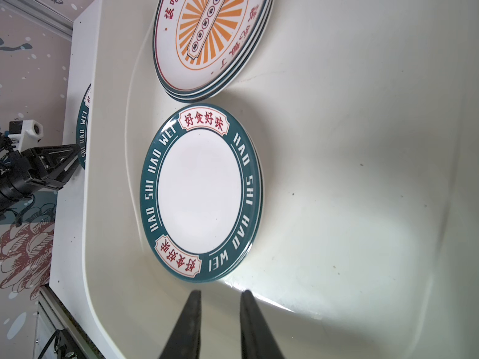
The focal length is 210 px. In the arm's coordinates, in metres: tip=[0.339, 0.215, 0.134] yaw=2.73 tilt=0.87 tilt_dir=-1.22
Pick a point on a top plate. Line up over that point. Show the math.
Top plate: pixel (203, 31)
Going straight down, the gripper lands at: (299, 255)
Gap right in the image ≈ -0.092 m
Gap up in the image ≈ 0.233 m
Image right, in the arm's axes = (cos(yaw), sin(yaw)) = (cos(2.73), sin(2.73)) = (-0.916, 0.400)
Image up, in the arm's axes = (-sin(yaw), cos(yaw)) = (-0.400, -0.916)
Move = gap right · image right + gap up · image up = -0.092 · (-0.916, 0.400) + 0.233 · (-0.400, -0.916) = (-0.009, -0.250) m
Goal = tip + move = (0.339, 0.215) + (-0.009, -0.250) = (0.330, -0.035) m
Distance to move = √((-0.009)² + (-0.250)²) = 0.250 m
Lined up before moving (within 0.02 m)? 0.250 ≥ 0.02, so no
